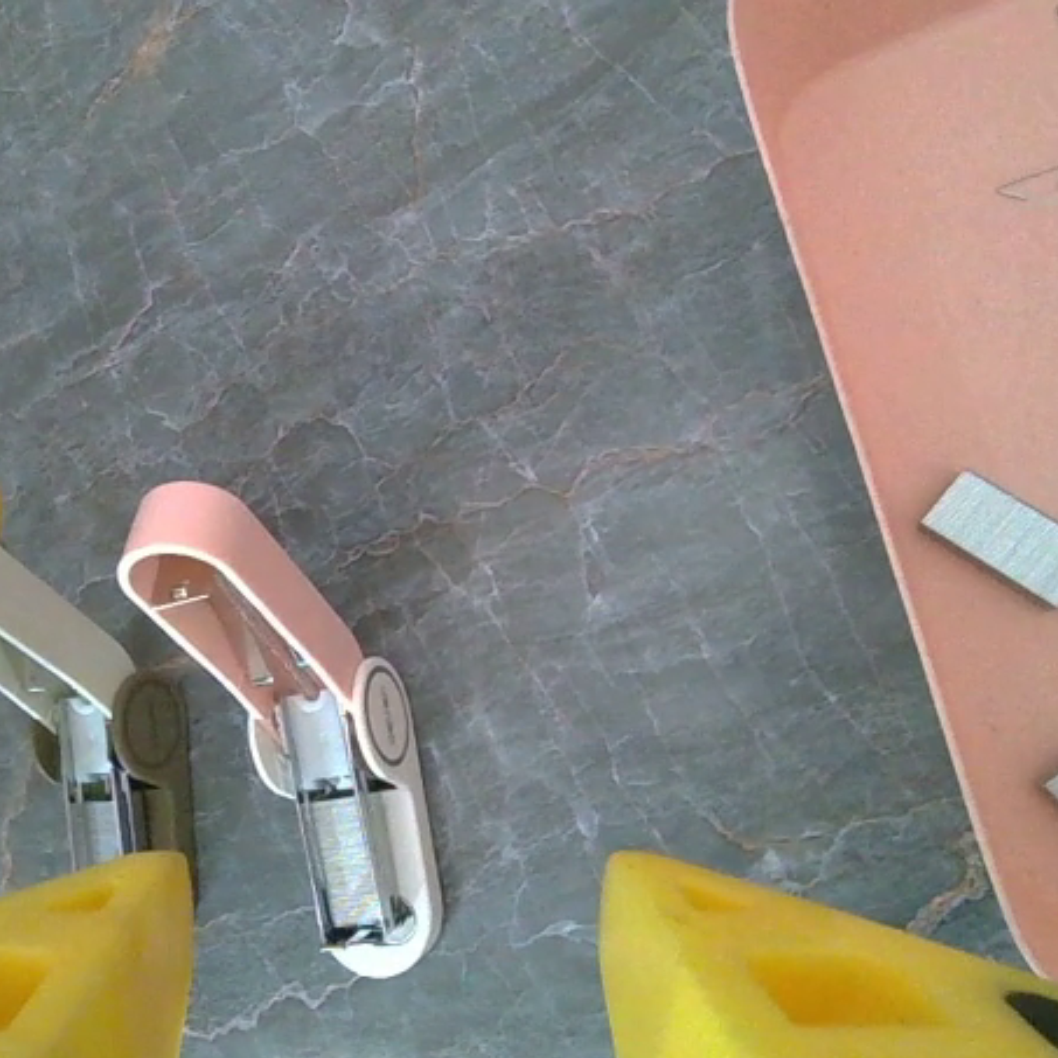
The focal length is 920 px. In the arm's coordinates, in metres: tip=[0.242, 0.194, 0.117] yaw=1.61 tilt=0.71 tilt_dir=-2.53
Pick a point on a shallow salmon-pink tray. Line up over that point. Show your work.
Shallow salmon-pink tray: pixel (876, 260)
Where the gripper would land: (610, 785)
Error right in the picture ~ 0.054 m
Error up in the picture ~ 0.102 m
Picture right, in the arm's axes = (cos(yaw), sin(yaw)) = (cos(1.61), sin(1.61)) = (-0.039, 0.999)
Picture up, in the arm's axes = (-sin(yaw), cos(yaw)) = (-0.999, -0.039)
Move = error right * picture right + error up * picture up = 0.054 * (-0.039, 0.999) + 0.102 * (-0.999, -0.039) = (-0.104, 0.050) m
Goal = tip + move = (0.242, 0.194) + (-0.104, 0.050) = (0.138, 0.244) m
Distance to move = sqrt((-0.104)**2 + 0.050**2) = 0.115 m
Lined up before the move (within 0.02 m)? 0.115 >= 0.02, so no
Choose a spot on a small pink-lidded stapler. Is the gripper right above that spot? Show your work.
Small pink-lidded stapler: pixel (300, 771)
Where the gripper would land: (610, 785)
Error right in the picture ~ -0.061 m
Error up in the picture ~ 0.002 m
Picture right, in the arm's axes = (cos(yaw), sin(yaw)) = (cos(1.61), sin(1.61)) = (-0.039, 0.999)
Picture up, in the arm's axes = (-sin(yaw), cos(yaw)) = (-0.999, -0.039)
Move = error right * picture right + error up * picture up = -0.061 * (-0.039, 0.999) + 0.002 * (-0.999, -0.039) = (0.000, -0.061) m
Goal = tip + move = (0.242, 0.194) + (0.000, -0.061) = (0.242, 0.133) m
Distance to move = sqrt(0.000**2 + (-0.061)**2) = 0.061 m
Lined up (within 0.02 m)? 0.061 >= 0.02, so no
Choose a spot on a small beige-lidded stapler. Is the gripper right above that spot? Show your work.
Small beige-lidded stapler: pixel (47, 666)
Where the gripper would land: (610, 785)
Error right in the picture ~ -0.106 m
Error up in the picture ~ 0.024 m
Picture right, in the arm's axes = (cos(yaw), sin(yaw)) = (cos(1.61), sin(1.61)) = (-0.039, 0.999)
Picture up, in the arm's axes = (-sin(yaw), cos(yaw)) = (-0.999, -0.039)
Move = error right * picture right + error up * picture up = -0.106 * (-0.039, 0.999) + 0.024 * (-0.999, -0.039) = (-0.020, -0.107) m
Goal = tip + move = (0.242, 0.194) + (-0.020, -0.107) = (0.222, 0.087) m
Distance to move = sqrt((-0.020)**2 + (-0.107)**2) = 0.109 m
Lined up (within 0.02 m)? 0.109 >= 0.02, so no
